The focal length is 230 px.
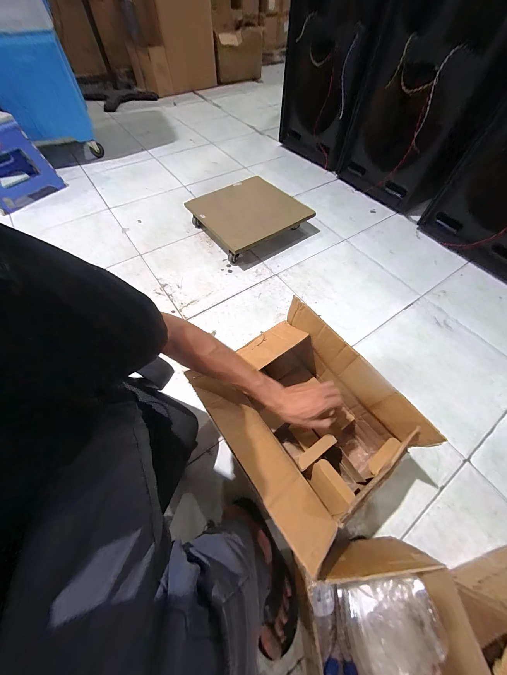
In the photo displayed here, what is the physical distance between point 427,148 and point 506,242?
0.500m

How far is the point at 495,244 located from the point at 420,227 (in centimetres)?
28.5

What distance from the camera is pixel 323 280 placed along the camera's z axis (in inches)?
35.09

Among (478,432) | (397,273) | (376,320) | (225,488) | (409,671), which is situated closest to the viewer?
(409,671)

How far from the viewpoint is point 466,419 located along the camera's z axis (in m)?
0.636

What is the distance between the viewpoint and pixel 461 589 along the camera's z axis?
1.382 ft

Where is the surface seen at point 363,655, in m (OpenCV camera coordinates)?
(0.176, 0.509, 0.366)

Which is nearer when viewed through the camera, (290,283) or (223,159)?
(290,283)

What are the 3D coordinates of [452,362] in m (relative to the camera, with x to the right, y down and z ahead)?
(0.637, 0.079, 0.731)

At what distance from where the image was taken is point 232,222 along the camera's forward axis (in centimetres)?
95.0

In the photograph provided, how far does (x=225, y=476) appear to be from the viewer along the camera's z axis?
1.845 ft

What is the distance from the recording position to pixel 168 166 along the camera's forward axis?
1.305m

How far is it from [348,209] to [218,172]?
2.399 ft

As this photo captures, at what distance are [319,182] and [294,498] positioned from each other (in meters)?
1.415

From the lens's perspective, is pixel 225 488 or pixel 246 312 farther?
pixel 246 312

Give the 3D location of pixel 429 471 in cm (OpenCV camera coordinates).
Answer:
(43.9, 33.5, 56.9)

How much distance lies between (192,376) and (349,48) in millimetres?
1574

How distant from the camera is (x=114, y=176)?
1201 mm

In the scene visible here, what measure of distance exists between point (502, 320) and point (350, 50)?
4.321 feet

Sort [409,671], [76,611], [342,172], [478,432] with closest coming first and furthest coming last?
[76,611] → [409,671] → [478,432] → [342,172]

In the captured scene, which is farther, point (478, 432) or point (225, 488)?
point (478, 432)

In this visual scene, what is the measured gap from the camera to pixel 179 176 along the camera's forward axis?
124.3cm

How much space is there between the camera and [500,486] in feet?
1.809
